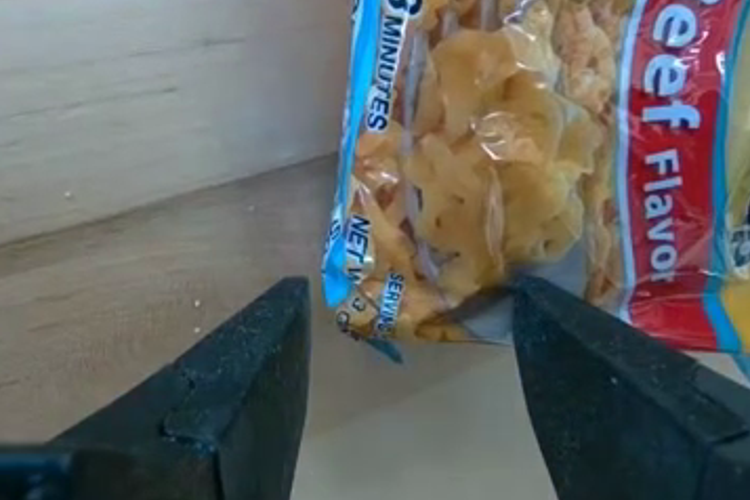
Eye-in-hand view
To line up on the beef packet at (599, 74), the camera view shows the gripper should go up.
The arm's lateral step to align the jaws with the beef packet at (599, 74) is 2.7cm right.
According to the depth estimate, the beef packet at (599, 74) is 10.1cm from the camera.
